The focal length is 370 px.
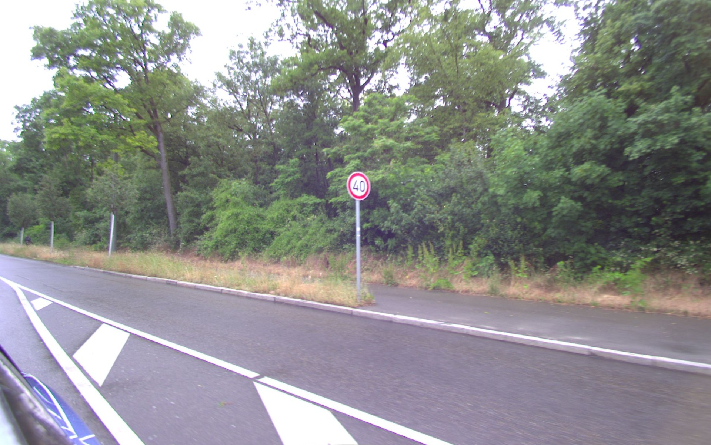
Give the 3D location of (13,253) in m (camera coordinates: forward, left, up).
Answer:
(28.13, 25.65, -2.36)

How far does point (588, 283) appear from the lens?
33.0ft

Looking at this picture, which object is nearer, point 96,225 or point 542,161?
point 542,161

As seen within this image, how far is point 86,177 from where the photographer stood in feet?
160

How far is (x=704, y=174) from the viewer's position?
8.23 metres

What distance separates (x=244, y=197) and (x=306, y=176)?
21.0 ft

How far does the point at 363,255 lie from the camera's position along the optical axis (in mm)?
14286

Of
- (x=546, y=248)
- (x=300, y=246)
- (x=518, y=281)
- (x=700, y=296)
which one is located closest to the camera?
(x=700, y=296)

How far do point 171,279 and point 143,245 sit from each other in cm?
1895

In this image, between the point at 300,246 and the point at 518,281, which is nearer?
the point at 518,281

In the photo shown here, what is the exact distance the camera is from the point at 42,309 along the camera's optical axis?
7301 mm

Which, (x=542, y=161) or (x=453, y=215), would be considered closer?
(x=542, y=161)

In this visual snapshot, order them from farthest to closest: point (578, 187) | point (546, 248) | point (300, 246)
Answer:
1. point (300, 246)
2. point (546, 248)
3. point (578, 187)

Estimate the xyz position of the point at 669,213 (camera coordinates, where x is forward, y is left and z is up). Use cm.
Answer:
(920, -795, 18)

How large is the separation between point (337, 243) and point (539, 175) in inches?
333

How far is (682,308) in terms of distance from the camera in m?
7.62

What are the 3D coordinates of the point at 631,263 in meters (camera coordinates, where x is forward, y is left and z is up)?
(9.72, -7.41, -1.07)

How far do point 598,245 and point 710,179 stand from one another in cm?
264

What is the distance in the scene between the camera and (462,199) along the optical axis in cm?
1243

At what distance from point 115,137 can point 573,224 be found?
26.4 meters

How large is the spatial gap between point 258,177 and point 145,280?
2805 centimetres

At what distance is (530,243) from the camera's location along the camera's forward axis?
1128 centimetres

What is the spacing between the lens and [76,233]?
40.2 m
